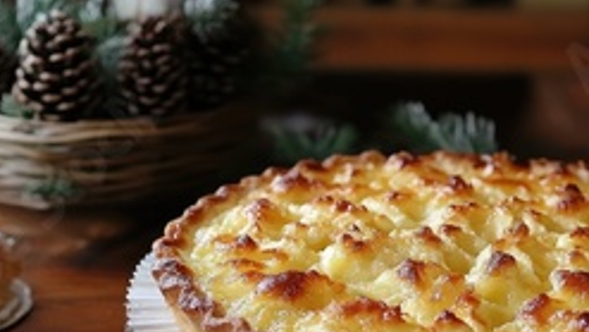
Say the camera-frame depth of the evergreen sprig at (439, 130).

123.2 cm

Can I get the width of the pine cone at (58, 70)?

6.4 cm

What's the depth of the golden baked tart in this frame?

89.5 cm

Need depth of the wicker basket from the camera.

112.2 cm

